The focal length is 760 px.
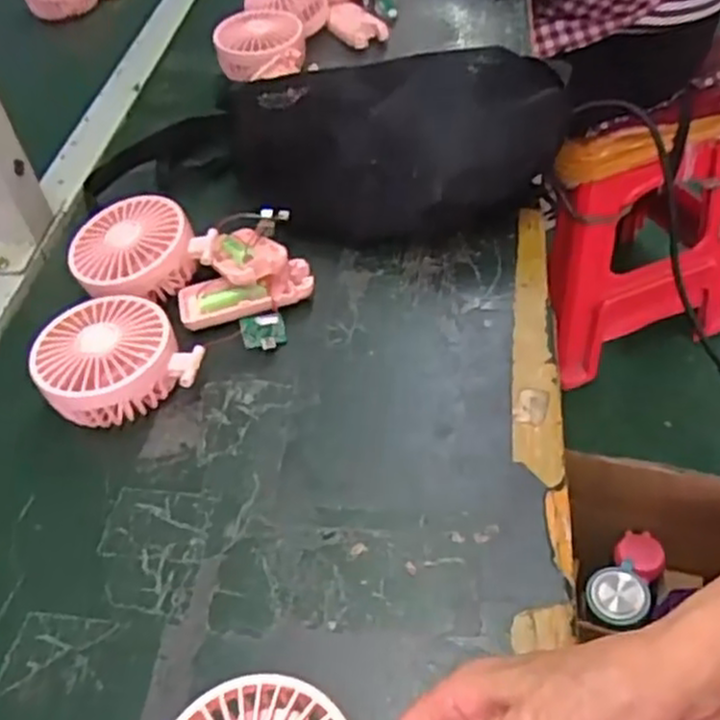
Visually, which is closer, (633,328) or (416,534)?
(416,534)

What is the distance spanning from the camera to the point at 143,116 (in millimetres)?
755

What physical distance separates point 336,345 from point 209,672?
0.227m

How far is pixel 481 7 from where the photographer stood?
84.5 cm

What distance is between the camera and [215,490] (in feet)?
1.444

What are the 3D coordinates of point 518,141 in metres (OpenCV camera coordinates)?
(0.112, -0.153, 0.542)

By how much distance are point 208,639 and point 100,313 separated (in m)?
0.230

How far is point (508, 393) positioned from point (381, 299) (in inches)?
4.89

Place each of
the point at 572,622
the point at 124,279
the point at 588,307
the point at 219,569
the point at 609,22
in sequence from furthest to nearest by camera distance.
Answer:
1. the point at 588,307
2. the point at 609,22
3. the point at 124,279
4. the point at 219,569
5. the point at 572,622

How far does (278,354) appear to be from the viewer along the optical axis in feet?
1.674

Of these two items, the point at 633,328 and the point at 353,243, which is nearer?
the point at 353,243

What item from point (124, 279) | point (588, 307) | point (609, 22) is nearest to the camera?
point (124, 279)

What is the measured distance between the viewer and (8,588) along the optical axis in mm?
418

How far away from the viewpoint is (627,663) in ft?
0.892

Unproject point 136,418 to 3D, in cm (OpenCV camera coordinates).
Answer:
(-14.2, 3.9, 48.3)

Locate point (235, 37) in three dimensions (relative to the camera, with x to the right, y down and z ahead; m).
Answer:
(-0.119, -0.303, 0.732)

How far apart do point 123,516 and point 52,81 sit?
2.442 ft

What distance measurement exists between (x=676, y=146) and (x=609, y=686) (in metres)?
0.997

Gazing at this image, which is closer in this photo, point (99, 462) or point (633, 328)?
point (99, 462)

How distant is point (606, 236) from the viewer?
3.771 feet

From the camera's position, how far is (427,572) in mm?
391

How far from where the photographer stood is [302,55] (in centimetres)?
72.4

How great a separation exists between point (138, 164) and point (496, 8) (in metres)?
0.436
